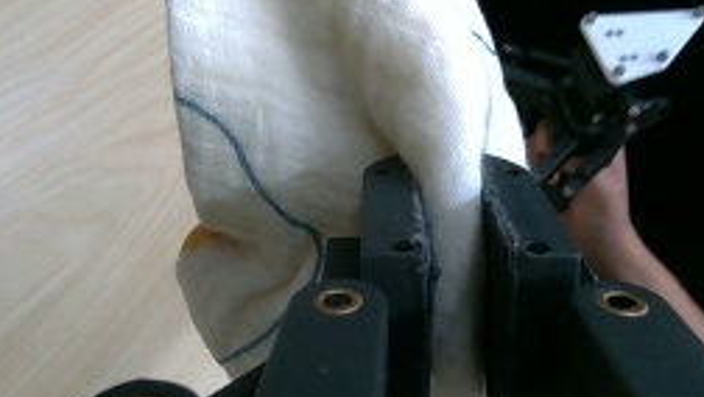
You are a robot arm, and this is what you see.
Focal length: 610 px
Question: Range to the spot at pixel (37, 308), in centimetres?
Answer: The range from the camera to the spot at pixel (37, 308) is 24.9 centimeters.

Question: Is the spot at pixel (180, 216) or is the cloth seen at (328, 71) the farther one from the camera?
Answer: Looking at the spot at pixel (180, 216) and the cloth seen at (328, 71), the one further back is the spot at pixel (180, 216).

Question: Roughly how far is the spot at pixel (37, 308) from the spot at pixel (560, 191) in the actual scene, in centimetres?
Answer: The spot at pixel (37, 308) and the spot at pixel (560, 191) sit about 30.1 centimeters from each other.

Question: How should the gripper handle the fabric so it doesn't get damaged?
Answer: Pinch it gently and avoid tugging.

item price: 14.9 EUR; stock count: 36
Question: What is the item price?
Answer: The item price is 14.9 EUR.

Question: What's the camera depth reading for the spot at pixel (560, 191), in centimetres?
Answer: The camera sees the spot at pixel (560, 191) at a depth of 39.2 centimeters.

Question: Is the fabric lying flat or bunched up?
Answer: The fabric is bunched up and creased where the jaws hold it.

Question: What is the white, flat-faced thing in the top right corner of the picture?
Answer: It is a white plate with small holes or screws in it, attached to a dark mechanical device.

